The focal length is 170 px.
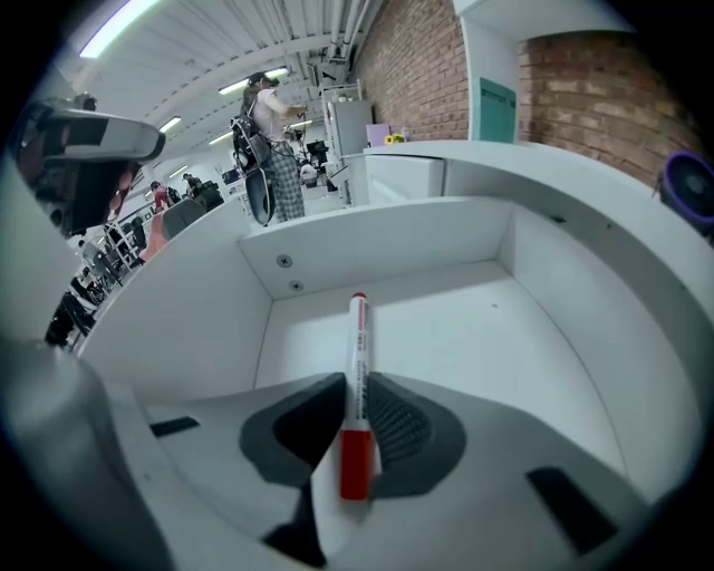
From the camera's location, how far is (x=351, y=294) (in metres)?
0.17

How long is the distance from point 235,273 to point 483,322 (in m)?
0.21

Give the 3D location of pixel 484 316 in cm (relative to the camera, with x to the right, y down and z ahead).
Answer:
(11.2, 2.5, 12.9)

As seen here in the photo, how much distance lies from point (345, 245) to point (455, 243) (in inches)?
4.51

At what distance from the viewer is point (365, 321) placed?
0.445 feet

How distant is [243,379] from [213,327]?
46mm

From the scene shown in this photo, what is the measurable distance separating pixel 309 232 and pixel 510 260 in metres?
0.22

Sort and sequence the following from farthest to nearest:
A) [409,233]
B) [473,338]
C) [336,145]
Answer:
[336,145]
[409,233]
[473,338]

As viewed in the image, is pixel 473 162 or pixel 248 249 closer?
pixel 473 162

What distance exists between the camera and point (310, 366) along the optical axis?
120 mm

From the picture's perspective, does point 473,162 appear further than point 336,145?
No

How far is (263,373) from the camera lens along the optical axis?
0.12 m

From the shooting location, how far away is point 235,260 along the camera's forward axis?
0.12m

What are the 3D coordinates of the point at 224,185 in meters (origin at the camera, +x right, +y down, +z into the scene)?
(-2.276, -1.751, 2.141)

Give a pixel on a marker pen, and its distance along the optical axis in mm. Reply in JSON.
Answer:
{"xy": [358, 335], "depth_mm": 130}

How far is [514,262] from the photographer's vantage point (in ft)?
0.49

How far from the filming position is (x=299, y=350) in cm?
13.1

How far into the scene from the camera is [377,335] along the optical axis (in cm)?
13.3
